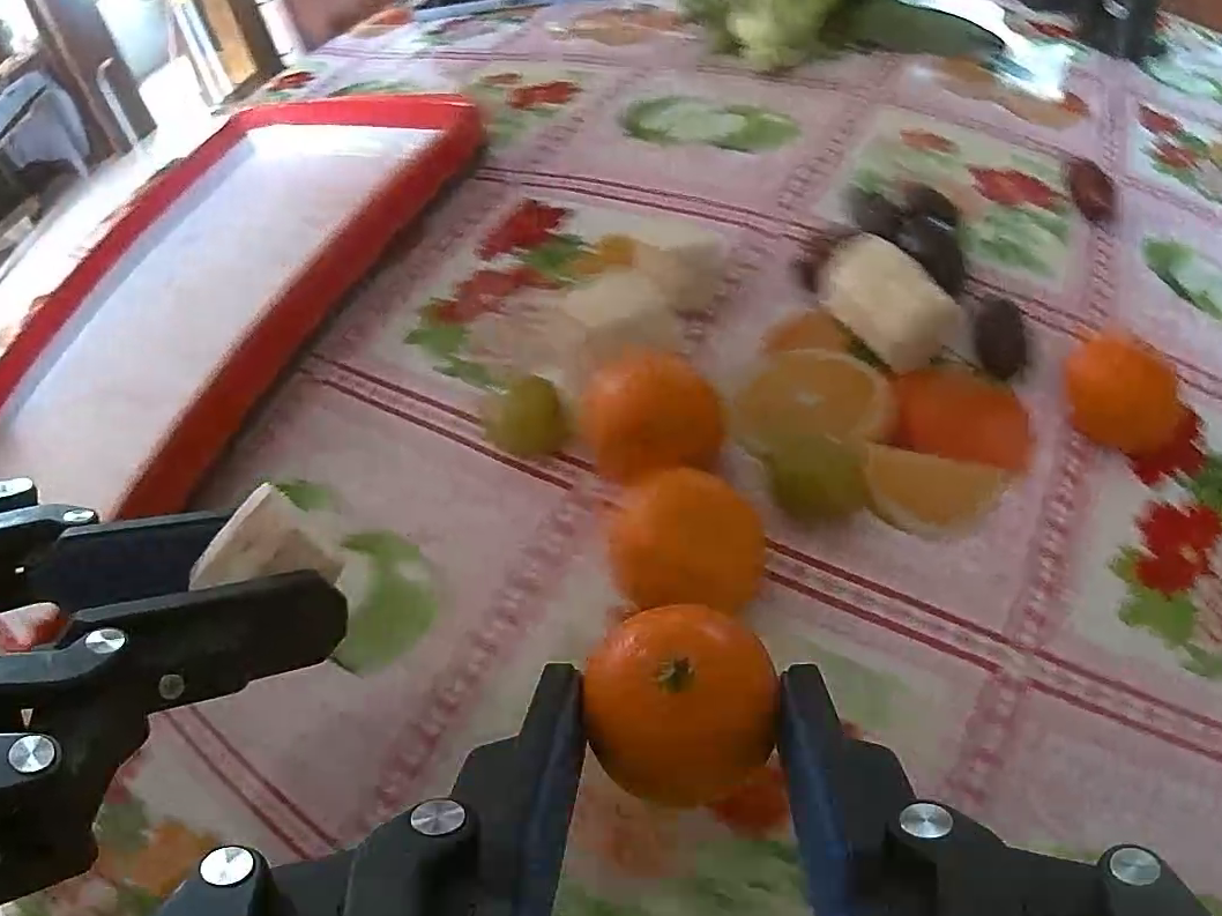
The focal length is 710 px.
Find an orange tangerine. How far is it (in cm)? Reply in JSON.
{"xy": [924, 496], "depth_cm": 18.2}
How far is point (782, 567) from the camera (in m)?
0.176
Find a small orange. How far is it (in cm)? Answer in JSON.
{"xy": [649, 407], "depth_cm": 16.7}
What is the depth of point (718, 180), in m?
0.263
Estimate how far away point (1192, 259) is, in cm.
22.2
